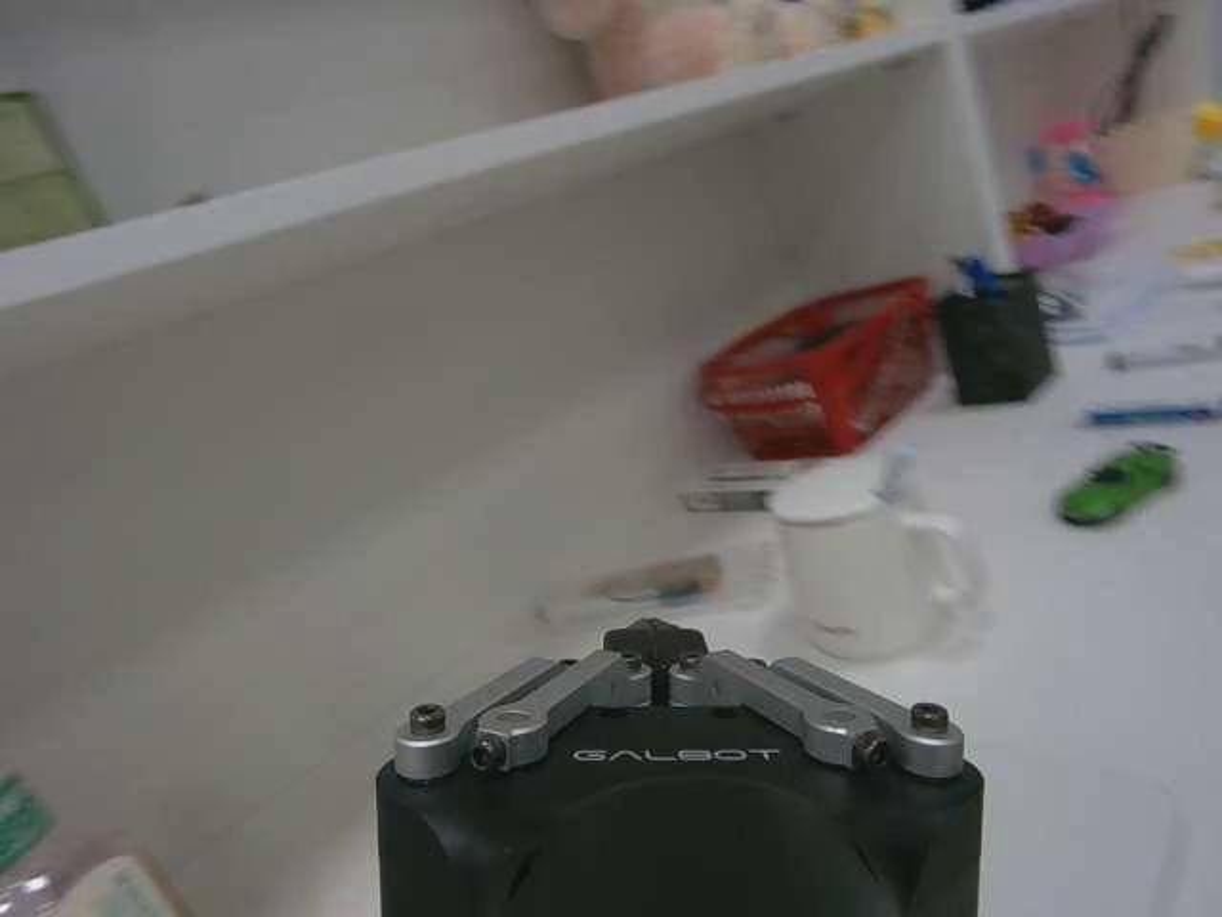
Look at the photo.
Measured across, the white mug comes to 4.0 in.
